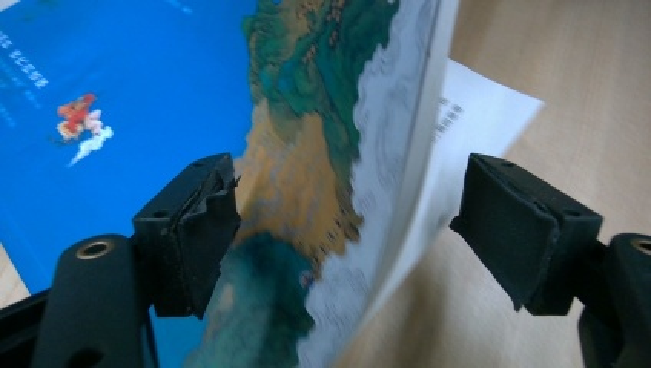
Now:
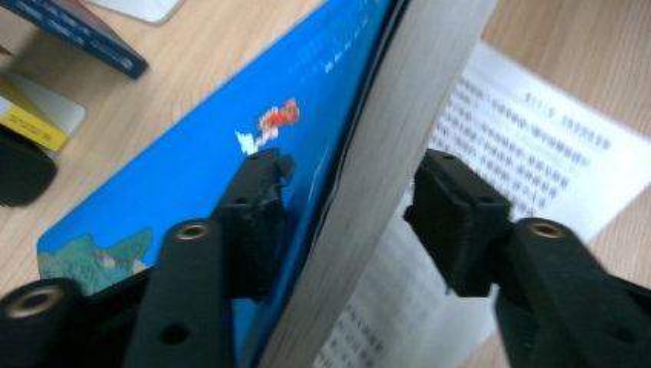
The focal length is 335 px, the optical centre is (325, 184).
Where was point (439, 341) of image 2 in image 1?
out of view
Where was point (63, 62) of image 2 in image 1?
out of view
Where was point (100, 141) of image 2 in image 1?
out of view
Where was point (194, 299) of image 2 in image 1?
on the gripper
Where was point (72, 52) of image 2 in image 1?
out of view
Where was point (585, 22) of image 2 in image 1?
[507, 54]
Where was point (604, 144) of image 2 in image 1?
hidden
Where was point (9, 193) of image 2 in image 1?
out of view
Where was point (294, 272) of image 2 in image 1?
moved
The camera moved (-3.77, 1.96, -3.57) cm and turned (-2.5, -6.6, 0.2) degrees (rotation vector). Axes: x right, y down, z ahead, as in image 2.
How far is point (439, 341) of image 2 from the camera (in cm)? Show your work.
Same point in image 1: out of view, so can't triangulate
Estimated depth ≈ 14.0 cm
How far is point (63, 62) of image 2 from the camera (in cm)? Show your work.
Same point in image 1: out of view, so can't triangulate
Estimated depth ≈ 27.6 cm
